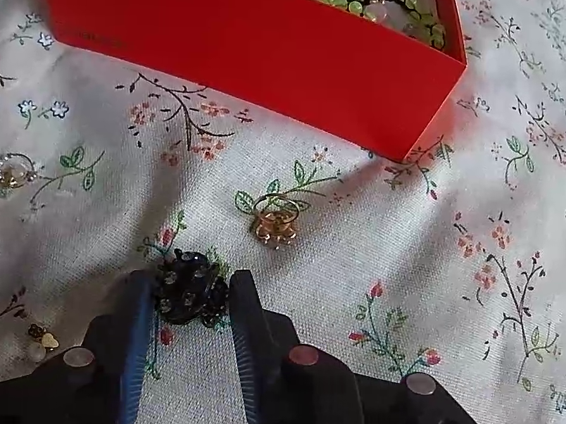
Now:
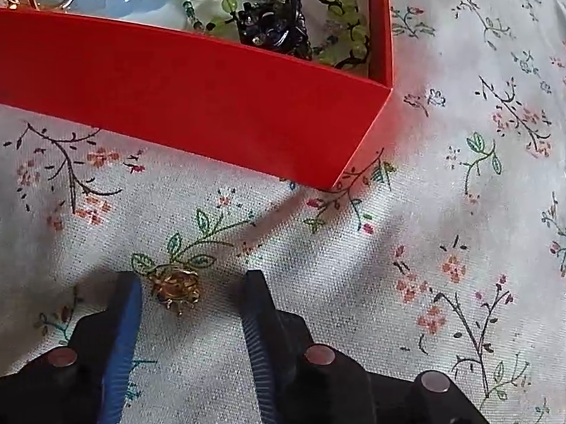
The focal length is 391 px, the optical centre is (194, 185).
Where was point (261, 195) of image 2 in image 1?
[346, 158]
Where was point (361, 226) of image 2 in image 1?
[428, 191]
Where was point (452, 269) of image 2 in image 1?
[499, 237]
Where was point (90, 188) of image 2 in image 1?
[205, 130]
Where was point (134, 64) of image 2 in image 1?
[266, 24]
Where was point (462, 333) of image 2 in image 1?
[507, 293]
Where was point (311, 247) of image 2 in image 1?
[392, 200]
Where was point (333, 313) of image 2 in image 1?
[408, 261]
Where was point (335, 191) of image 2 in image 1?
[405, 163]
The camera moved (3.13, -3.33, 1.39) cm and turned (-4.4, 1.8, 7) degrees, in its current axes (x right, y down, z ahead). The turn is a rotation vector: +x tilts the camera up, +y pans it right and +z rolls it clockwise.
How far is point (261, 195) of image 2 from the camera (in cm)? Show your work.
Same point in image 1: (346, 158)
Lens distortion: too large to triangulate
Estimated depth ≈ 13.7 cm
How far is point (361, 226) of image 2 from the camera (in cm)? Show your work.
Same point in image 1: (428, 191)
Lens distortion: too large to triangulate
Estimated depth ≈ 12.6 cm
